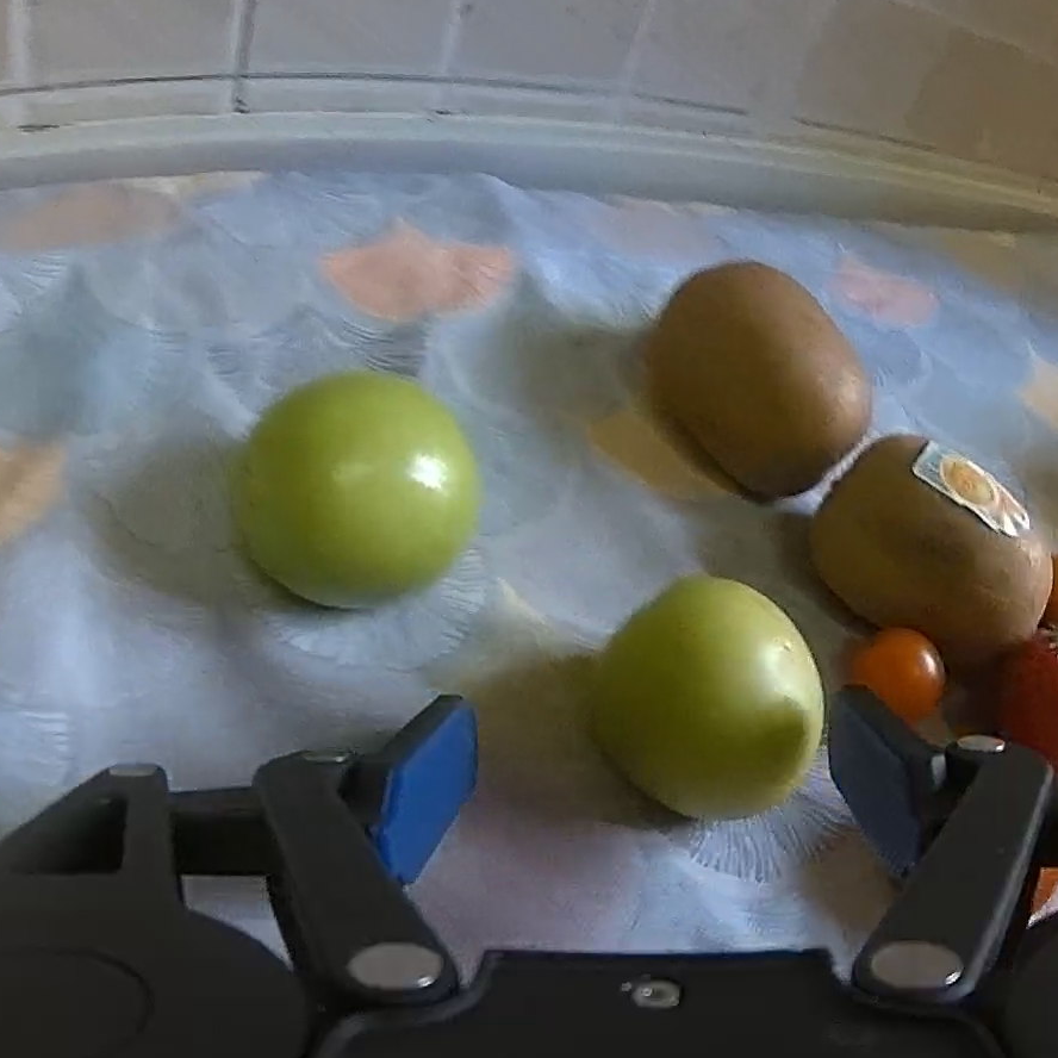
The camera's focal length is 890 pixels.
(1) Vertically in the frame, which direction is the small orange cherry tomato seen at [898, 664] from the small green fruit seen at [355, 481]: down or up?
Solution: down
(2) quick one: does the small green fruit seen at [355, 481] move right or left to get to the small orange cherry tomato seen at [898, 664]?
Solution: right
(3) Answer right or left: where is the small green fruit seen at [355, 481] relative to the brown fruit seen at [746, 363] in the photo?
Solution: left
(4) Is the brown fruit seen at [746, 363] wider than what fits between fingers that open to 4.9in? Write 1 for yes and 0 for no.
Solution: 0
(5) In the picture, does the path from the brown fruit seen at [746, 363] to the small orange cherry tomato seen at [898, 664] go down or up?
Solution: down
